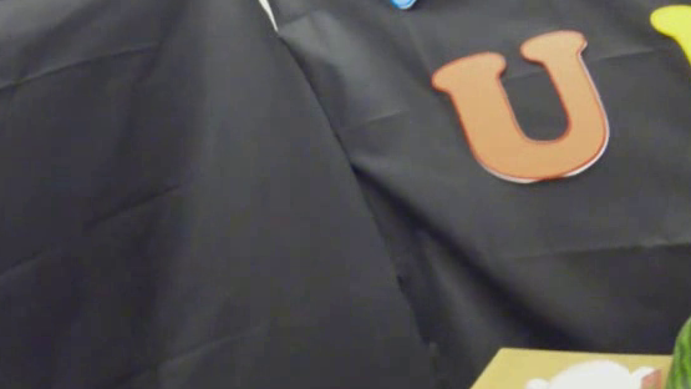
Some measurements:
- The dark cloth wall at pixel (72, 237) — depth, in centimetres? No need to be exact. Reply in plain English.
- Estimated at 65 cm.
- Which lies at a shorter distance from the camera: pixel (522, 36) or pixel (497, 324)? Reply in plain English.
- Pixel (522, 36), it seems.
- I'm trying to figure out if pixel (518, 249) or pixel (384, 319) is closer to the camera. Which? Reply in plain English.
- Pixel (518, 249) is closest.
